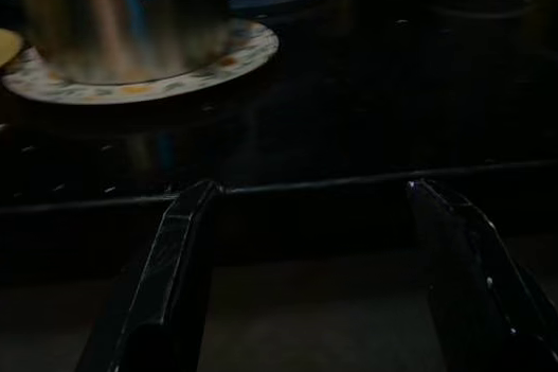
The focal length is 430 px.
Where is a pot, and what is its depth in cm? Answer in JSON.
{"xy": [118, 14], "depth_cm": 25.9}
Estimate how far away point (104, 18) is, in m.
0.259
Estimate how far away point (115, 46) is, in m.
0.267
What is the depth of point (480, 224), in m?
0.081
